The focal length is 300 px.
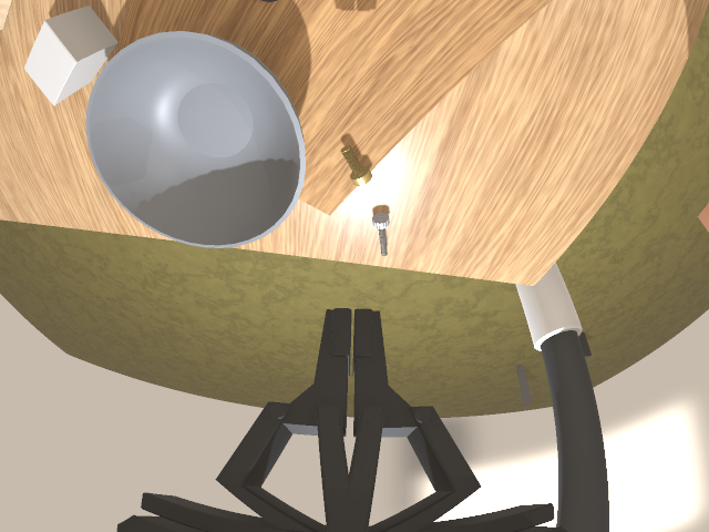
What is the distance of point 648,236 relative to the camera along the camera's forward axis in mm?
1062

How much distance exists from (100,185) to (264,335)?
70.87 inches

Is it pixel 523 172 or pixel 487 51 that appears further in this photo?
pixel 523 172

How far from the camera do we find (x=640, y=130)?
15.5 centimetres

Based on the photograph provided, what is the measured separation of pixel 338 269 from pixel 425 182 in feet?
3.701

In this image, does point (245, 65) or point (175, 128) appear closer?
point (245, 65)

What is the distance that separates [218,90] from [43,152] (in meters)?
0.234

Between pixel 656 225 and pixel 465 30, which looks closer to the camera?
pixel 465 30

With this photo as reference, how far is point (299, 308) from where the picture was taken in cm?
161.3

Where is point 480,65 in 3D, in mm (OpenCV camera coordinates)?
(79, -126, 149)

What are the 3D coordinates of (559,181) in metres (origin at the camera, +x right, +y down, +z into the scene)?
(0.177, -0.073, 0.210)

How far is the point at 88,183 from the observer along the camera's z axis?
214 mm

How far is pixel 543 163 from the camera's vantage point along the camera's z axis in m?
0.200

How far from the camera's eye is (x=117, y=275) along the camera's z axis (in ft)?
4.749

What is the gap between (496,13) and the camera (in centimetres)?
11.9

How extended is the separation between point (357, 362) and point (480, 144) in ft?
0.594

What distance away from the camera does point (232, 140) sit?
0.627 feet
